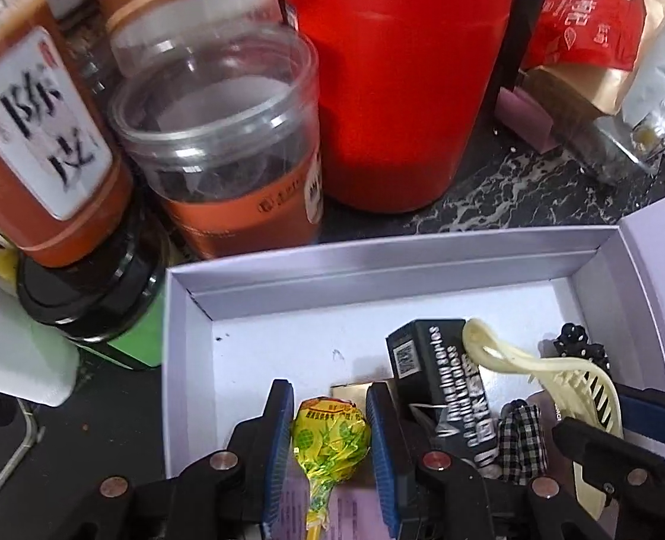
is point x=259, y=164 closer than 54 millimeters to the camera no
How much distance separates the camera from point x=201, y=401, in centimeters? about 14.4 centimeters
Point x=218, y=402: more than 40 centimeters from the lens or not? no
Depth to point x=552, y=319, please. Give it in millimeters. about 182 millimeters
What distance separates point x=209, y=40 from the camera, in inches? about 3.7 inches
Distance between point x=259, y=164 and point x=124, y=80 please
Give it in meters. about 0.059 meters
